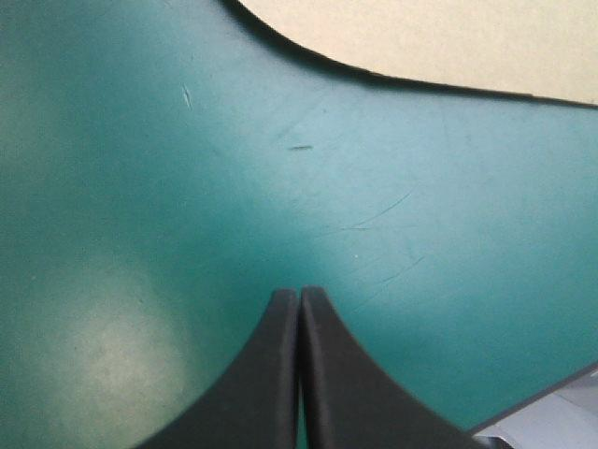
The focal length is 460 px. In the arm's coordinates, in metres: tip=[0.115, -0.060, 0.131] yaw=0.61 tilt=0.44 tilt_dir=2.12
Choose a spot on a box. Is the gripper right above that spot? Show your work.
Box: at (420, 36)
Where the gripper would land: (294, 293)
Offset right in the image ≈ 0.055 m
Offset up in the image ≈ 0.103 m
Image right, in the arm's axes = (cos(yaw), sin(yaw)) = (cos(0.61), sin(0.61)) = (0.820, 0.573)
Image up, in the arm's axes = (-sin(yaw), cos(yaw)) = (-0.573, 0.820)
Move = offset right × image right + offset up × image up = 0.055 × (0.820, 0.573) + 0.103 × (-0.573, 0.820) = (-0.014, 0.116) m
New position = tip + move = (0.115, -0.060) + (-0.014, 0.116) = (0.101, 0.056) m
Length of the move = √((-0.014)² + 0.116²) = 0.117 m
Lined up (within 0.02 m)? 0.117 ≥ 0.02, so no
